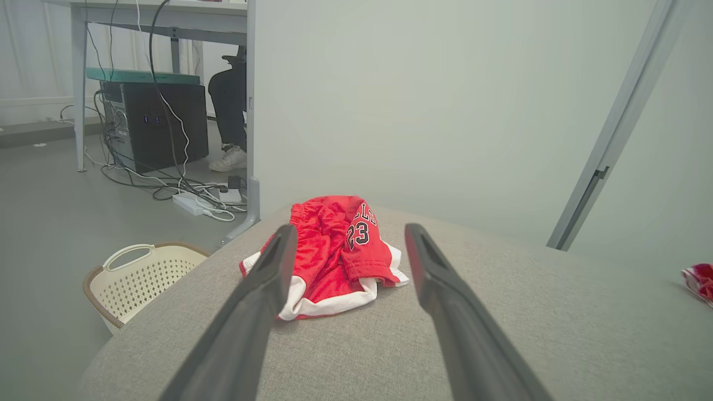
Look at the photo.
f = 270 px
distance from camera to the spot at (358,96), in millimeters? Estimated at 761 mm.
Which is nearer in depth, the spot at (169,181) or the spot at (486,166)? The spot at (486,166).
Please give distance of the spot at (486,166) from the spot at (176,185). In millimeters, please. About 1429 mm, straight-line.
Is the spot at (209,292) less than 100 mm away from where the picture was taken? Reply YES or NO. NO
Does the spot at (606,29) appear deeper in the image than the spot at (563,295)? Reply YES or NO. YES
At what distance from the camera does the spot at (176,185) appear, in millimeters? Approximately 1384 mm.
